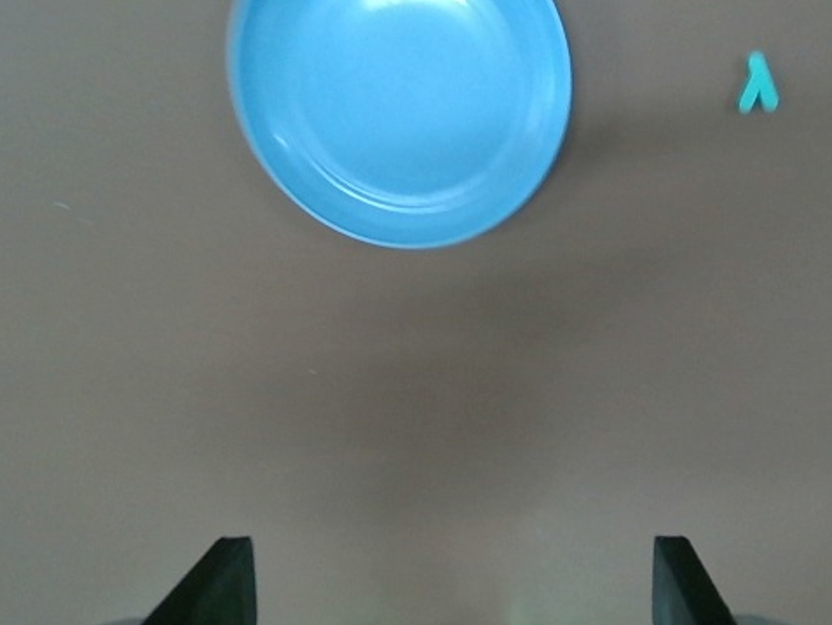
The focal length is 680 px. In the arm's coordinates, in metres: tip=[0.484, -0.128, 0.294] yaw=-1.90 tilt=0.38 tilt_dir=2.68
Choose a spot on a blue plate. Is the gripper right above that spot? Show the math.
Blue plate: at (398, 61)
Going straight down, the gripper lands at: (504, 189)
Error right in the picture ~ -0.063 m
Error up in the picture ~ 0.076 m
Picture right, in the arm's axes = (cos(yaw), sin(yaw)) = (cos(-1.90), sin(-1.90)) = (-0.323, -0.946)
Picture up, in the arm's axes = (-sin(yaw), cos(yaw)) = (0.946, -0.323)
Move = error right * picture right + error up * picture up = -0.063 * (-0.323, -0.946) + 0.076 * (0.946, -0.323) = (0.092, 0.035) m
New position = tip + move = (0.484, -0.128) + (0.092, 0.035) = (0.576, -0.093) m
Distance to move = sqrt(0.092**2 + 0.035**2) = 0.098 m
Lined up (within 0.02 m)? 0.098 >= 0.02, so no
